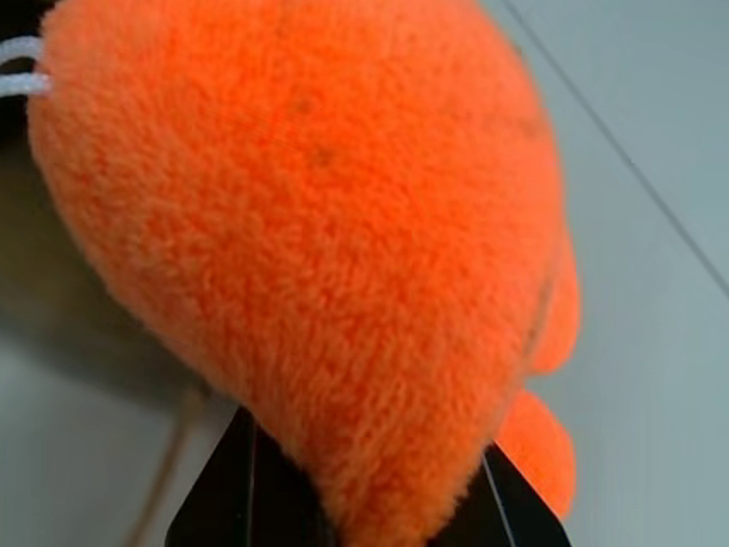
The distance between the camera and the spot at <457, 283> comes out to 2.5 inches.
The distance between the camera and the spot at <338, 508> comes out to 2.4 inches.
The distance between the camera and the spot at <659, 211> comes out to 11.5 inches.
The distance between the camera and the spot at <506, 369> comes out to 2.6 inches.
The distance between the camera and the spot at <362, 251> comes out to 2.4 inches.
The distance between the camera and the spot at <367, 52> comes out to 2.8 inches.
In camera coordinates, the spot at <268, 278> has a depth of 2.5 inches.
